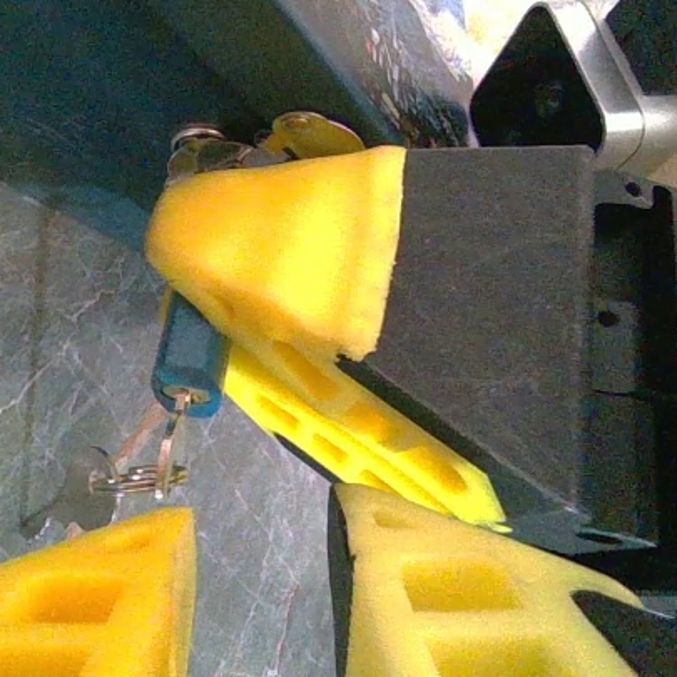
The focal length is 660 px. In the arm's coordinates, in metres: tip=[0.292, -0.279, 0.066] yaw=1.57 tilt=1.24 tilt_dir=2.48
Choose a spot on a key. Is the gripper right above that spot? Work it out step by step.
Key: at (86, 495)
Going straight down, the gripper lands at: (261, 520)
Offset right in the picture ≈ 0.020 m (as if seen from straight overhead; perspective puts the point's pixel left of the landing spot)
Offset up in the picture ≈ 0.006 m
Picture right, in the arm's axes = (cos(yaw), sin(yaw)) = (cos(1.57), sin(1.57)) = (0.001, 1.000)
Picture up, in the arm's axes = (-sin(yaw), cos(yaw)) = (-1.000, 0.001)
Move = offset right · picture right + offset up · picture up = 0.020 · (0.001, 1.000) + 0.006 · (-1.000, 0.001) = (-0.006, 0.020) m
New position = tip + move = (0.292, -0.279) + (-0.006, 0.020) = (0.286, -0.259) m
Length of the move = √((-0.006)² + 0.020²) = 0.021 m
Lined up (within 0.02 m)? 0.021 ≥ 0.02, so no
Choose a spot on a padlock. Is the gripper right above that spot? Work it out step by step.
Padlock: at (189, 363)
Going straight down, the gripper lands at: (261, 520)
Offset right in the picture ≈ -0.009 m
Offset up in the picture ≈ 0.022 m
Picture right, in the arm's axes = (cos(yaw), sin(yaw)) = (cos(1.57), sin(1.57)) = (0.001, 1.000)
Picture up, in the arm's axes = (-sin(yaw), cos(yaw)) = (-1.000, 0.001)
Move = offset right · picture right + offset up · picture up = -0.009 · (0.001, 1.000) + 0.022 · (-1.000, 0.001) = (-0.022, -0.009) m
New position = tip + move = (0.292, -0.279) + (-0.022, -0.009) = (0.270, -0.288) m
Length of the move = √((-0.022)² + (-0.009)²) = 0.024 m
Lined up (within 0.02 m)? 0.024 ≥ 0.02, so no
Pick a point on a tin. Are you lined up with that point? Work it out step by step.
Tin: at (62, 25)
Going straight down, the gripper lands at: (261, 520)
Offset right in the picture ≈ -0.040 m
Offset up in the picture ≈ 0.062 m
Picture right, in the arm's axes = (cos(yaw), sin(yaw)) = (cos(1.57), sin(1.57)) = (0.001, 1.000)
Picture up, in the arm's axes = (-sin(yaw), cos(yaw)) = (-1.000, 0.001)
Move = offset right · picture right + offset up · picture up = -0.040 · (0.001, 1.000) + 0.062 · (-1.000, 0.001) = (-0.062, -0.040) m
New position = tip + move = (0.292, -0.279) + (-0.062, -0.040) = (0.230, -0.319) m
Length of the move = √((-0.062)² + (-0.040)²) = 0.074 m
Lined up (within 0.02 m)? 0.074 ≥ 0.02, so no
